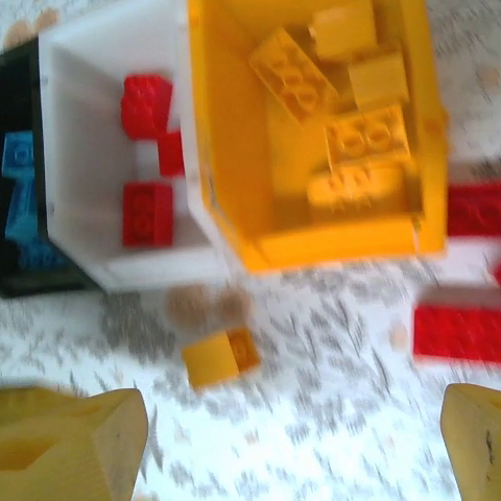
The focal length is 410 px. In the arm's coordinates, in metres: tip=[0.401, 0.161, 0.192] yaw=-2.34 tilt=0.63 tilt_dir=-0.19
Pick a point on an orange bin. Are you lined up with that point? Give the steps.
Orange bin: pixel (215, 157)
Where the gripper would land, going straight down: (396, 325)
Error right in the picture ~ -0.083 m
Error up in the picture ~ 0.098 m
Picture right, in the arm's axes = (cos(yaw), sin(yaw)) = (cos(-2.34), sin(-2.34)) = (-0.696, -0.718)
Picture up, in the arm's axes = (-sin(yaw), cos(yaw)) = (0.718, -0.696)
Move = error right * picture right + error up * picture up = -0.083 * (-0.696, -0.718) + 0.098 * (0.718, -0.696) = (0.128, -0.009) m
Goal = tip + move = (0.401, 0.161) + (0.128, -0.009) = (0.529, 0.152) m
Distance to move = sqrt(0.128**2 + (-0.009)**2) = 0.128 m
Lined up (within 0.02 m)? 0.128 >= 0.02, so no
